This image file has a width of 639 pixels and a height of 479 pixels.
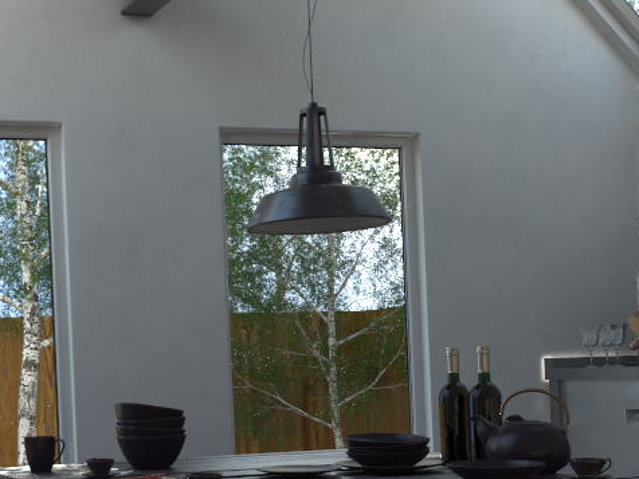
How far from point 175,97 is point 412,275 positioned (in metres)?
1.37

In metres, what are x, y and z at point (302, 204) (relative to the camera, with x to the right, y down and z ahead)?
(-0.05, -0.10, 3.49)

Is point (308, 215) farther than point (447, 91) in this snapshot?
No

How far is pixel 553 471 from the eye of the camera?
3.22 m

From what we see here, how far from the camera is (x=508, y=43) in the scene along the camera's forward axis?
5889 millimetres

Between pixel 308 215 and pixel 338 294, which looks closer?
pixel 308 215

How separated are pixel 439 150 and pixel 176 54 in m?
1.31

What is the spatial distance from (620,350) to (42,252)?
112 inches

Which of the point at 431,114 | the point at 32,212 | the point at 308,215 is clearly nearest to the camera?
the point at 308,215

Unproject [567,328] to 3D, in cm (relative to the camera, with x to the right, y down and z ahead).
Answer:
(112, 43, 588)

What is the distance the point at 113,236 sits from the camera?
482 cm

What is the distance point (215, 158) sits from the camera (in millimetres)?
5091

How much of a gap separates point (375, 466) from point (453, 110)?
267cm

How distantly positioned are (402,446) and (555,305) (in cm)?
268

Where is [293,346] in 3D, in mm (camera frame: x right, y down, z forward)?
(-114, 468, 5255)

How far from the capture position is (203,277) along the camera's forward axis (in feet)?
16.4

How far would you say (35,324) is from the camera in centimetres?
470

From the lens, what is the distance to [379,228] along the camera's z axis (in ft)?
18.2

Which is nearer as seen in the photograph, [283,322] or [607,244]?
[283,322]

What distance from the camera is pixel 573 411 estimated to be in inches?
222

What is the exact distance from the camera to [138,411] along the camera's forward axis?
3.56 meters

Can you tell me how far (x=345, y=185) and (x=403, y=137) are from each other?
83.5 inches

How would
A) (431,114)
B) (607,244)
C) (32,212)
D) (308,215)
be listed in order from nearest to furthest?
(308,215)
(32,212)
(431,114)
(607,244)
